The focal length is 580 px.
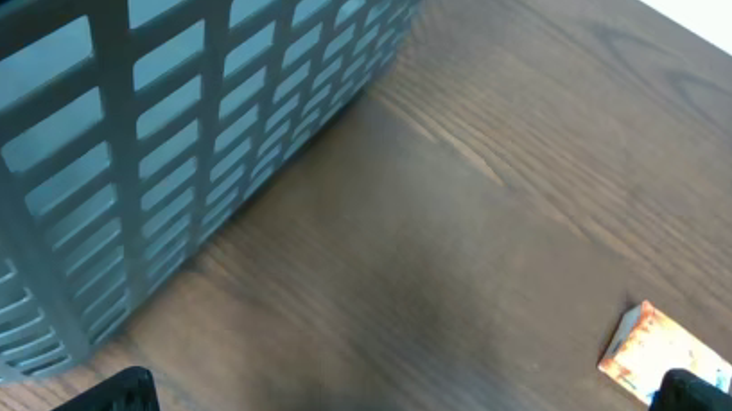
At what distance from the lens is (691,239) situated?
0.447 metres

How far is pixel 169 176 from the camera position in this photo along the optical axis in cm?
23.2

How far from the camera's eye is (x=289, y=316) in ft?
1.134

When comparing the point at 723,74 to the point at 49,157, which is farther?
the point at 723,74

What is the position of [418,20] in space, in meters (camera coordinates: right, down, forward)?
(0.047, -0.161, 0.503)

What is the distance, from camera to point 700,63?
570 mm

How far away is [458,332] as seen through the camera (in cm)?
36.4

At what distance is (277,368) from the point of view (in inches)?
12.96

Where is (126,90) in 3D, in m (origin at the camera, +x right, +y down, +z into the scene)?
(-0.062, -0.030, 0.155)

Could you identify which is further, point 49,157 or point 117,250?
point 117,250

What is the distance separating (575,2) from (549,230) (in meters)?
0.280

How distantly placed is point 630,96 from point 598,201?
137mm

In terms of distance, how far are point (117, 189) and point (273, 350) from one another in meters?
0.169

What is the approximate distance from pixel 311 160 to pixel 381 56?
8.5 centimetres

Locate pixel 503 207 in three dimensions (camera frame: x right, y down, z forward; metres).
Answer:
(0.100, 0.001, 0.420)

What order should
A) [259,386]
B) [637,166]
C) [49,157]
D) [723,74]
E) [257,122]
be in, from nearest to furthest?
[49,157] → [257,122] → [259,386] → [637,166] → [723,74]

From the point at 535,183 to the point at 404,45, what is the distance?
158 mm

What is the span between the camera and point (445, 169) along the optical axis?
426mm

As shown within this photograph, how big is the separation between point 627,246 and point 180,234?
319 millimetres

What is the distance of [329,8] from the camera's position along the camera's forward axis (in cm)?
24.0

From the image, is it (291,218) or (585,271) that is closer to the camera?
(291,218)

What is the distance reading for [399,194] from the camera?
0.405m

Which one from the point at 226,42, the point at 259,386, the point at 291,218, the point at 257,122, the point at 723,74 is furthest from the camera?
the point at 723,74
